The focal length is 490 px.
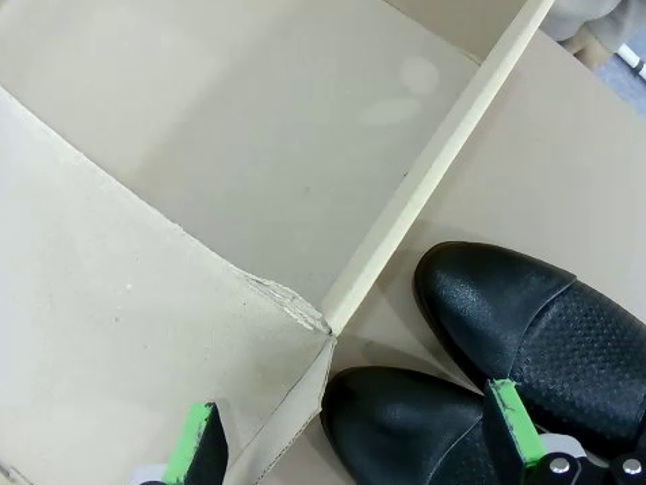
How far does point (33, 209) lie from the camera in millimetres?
156

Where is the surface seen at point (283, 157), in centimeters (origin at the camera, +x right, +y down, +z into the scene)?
(-2.3, -4.9, 28.1)

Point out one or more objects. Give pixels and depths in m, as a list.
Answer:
- shoes (560, 346): 0.224 m
- box (233, 109): 0.283 m

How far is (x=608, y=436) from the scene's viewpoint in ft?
0.662

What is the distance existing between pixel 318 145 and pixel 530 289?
14.3 centimetres

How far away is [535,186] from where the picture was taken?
294mm

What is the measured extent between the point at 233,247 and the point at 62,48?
0.181 meters

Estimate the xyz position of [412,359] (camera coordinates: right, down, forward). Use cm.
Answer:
(4.9, 6.5, 26.5)

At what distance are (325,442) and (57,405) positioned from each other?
141mm

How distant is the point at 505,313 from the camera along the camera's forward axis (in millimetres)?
233

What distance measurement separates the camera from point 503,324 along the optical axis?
9.12 inches

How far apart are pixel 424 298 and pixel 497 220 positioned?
75 mm

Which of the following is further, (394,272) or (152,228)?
(394,272)

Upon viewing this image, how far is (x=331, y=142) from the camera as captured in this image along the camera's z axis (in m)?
0.285

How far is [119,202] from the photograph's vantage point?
14.8cm

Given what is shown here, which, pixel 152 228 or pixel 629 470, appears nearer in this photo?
pixel 629 470

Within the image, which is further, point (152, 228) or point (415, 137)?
point (415, 137)

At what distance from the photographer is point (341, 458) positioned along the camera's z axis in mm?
233
